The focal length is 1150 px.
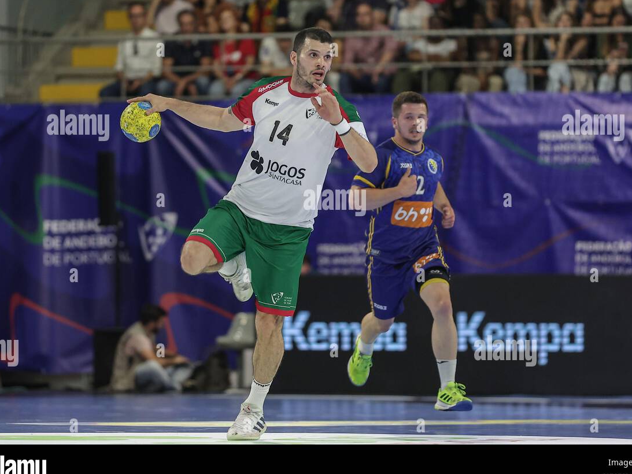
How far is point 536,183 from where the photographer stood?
14280 mm

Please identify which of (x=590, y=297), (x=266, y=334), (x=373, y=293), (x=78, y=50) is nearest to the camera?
(x=266, y=334)

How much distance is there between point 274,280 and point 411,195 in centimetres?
169

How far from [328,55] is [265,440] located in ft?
8.51

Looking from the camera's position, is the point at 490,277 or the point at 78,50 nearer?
the point at 490,277

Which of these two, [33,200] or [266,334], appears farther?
[33,200]

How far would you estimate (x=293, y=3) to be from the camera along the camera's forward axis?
56.9 ft

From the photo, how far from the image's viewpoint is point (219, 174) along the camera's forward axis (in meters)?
14.9

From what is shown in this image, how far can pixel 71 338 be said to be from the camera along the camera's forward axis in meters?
15.1

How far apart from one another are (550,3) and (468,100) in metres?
2.48

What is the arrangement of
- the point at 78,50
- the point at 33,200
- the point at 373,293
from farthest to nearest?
the point at 78,50 → the point at 33,200 → the point at 373,293

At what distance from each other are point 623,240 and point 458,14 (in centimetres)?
400

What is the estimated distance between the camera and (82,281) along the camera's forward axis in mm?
15026

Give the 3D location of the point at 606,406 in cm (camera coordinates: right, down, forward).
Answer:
(301, 176, 1184)

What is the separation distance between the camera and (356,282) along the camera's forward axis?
517 inches

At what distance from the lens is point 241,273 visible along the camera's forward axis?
8.27 m

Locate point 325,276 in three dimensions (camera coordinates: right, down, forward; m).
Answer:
(0.11, 0.45, 13.18)

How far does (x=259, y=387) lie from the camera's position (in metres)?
7.91

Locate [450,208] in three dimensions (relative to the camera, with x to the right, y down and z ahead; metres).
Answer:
(1.14, -0.24, 9.72)

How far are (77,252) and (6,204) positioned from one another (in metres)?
1.15

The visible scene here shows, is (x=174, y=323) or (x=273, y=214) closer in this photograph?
(x=273, y=214)

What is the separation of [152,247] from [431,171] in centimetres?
616

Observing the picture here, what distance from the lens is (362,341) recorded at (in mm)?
10331
